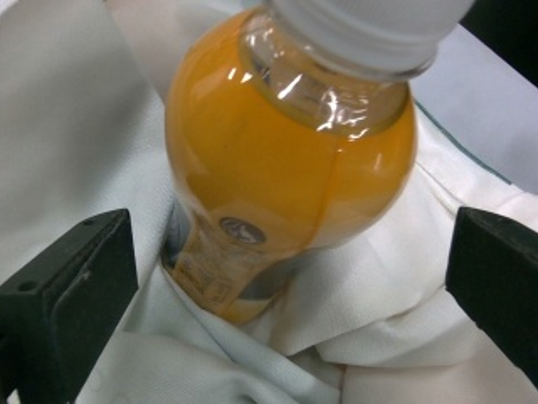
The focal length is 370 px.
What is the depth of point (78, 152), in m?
0.146
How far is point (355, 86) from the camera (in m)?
0.063
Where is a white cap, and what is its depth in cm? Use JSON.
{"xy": [382, 34], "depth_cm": 5.2}
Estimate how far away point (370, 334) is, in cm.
14.2
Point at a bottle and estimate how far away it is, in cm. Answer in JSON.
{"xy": [291, 122], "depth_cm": 6.6}
